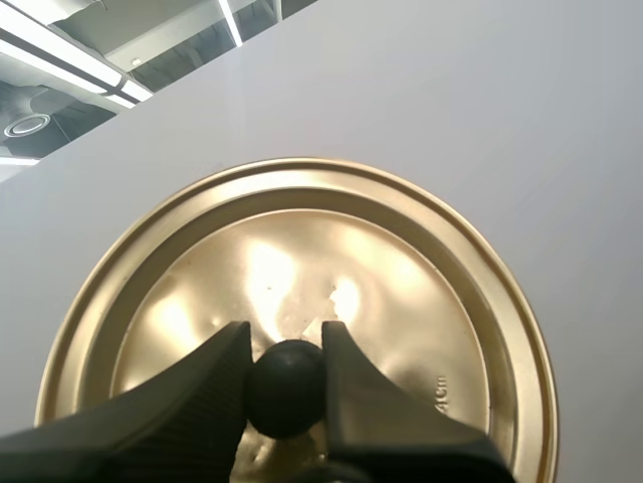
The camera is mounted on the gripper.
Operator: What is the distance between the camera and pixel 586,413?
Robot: ~176 millimetres
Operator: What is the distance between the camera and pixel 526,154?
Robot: ~224 millimetres
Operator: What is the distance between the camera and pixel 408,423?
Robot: ~61 millimetres
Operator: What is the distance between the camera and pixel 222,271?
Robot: ~152 millimetres
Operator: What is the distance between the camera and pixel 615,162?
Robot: ~218 millimetres
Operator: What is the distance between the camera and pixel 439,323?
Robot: ~143 millimetres
